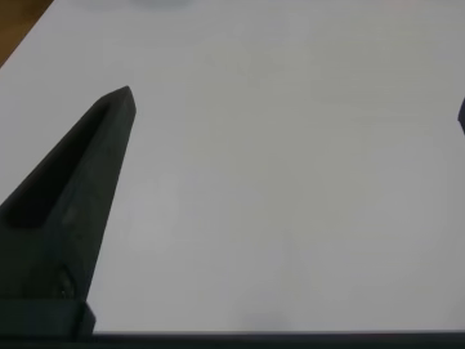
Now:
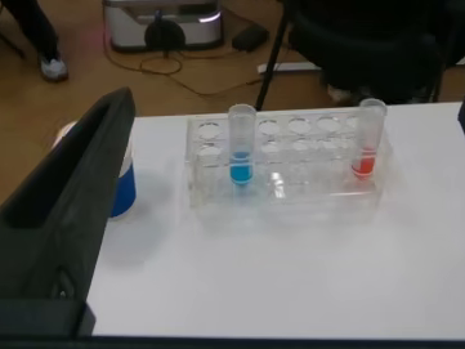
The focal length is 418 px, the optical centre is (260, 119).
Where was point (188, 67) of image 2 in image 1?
out of view
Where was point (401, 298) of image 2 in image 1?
[434, 36]
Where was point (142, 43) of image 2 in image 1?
out of view
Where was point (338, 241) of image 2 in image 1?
[372, 2]
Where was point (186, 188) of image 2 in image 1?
out of view
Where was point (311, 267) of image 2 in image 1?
[344, 15]
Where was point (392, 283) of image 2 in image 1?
[425, 27]
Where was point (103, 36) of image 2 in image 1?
out of view
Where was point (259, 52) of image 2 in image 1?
out of view
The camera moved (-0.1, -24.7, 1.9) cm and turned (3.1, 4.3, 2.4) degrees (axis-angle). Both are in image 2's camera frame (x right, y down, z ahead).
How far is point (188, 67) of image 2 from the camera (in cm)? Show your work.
In image 1: out of view, so can't triangulate
Depth by eye ≈ 202.6 cm
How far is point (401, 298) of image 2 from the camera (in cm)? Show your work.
In image 1: (434, 36)
Lens distortion: small
Corrected for the turn = (434, 36) rotated by (-3.1, -4.3, -2.4) degrees = (394, 55)
Disparity in y = 55 − 298 = -243 px
Pixels from centre = 55 − 119 = -64 px
Depth = (focal length × move down − pixels from centre × move ahead) / disparity = (418 × (-24.7) − (-64) × 1.9) / (-243) = (-10324.6 − (-121.6)) / (-243) = -10203 / (-243) = 42.0 cm
